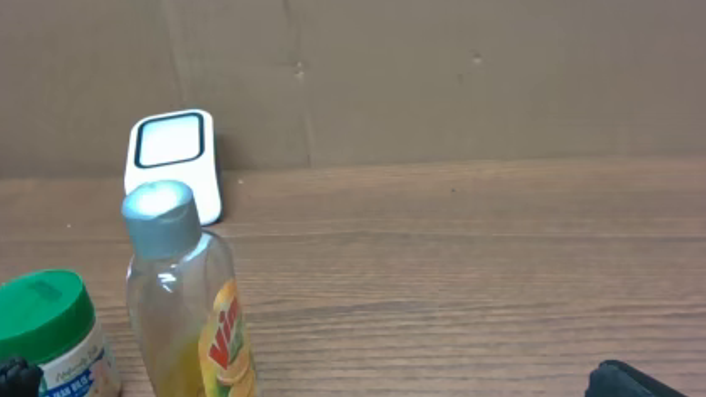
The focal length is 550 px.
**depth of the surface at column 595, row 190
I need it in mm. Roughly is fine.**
around 533 mm

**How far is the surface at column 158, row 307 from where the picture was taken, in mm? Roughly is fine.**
around 235 mm

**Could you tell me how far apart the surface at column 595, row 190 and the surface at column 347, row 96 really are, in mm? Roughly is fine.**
around 275 mm

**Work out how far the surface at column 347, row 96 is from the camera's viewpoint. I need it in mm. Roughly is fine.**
around 615 mm

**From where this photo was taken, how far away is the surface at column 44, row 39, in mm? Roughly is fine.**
around 643 mm

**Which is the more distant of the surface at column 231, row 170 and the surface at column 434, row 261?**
the surface at column 231, row 170

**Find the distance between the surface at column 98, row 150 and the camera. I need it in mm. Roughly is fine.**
around 704 mm

